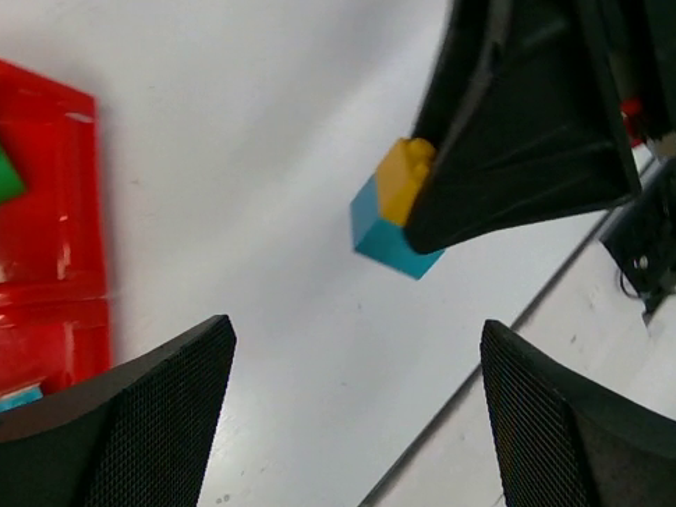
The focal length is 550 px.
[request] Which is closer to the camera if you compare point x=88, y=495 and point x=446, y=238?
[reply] Point x=88, y=495.
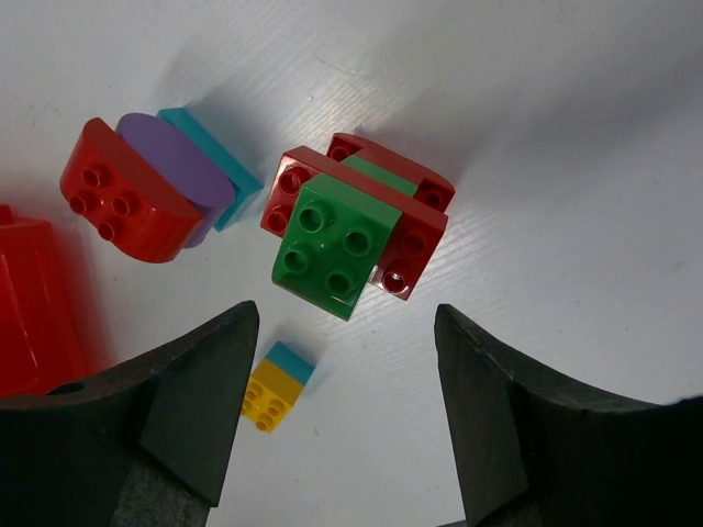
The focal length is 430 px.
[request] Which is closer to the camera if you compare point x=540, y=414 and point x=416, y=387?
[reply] Point x=540, y=414.
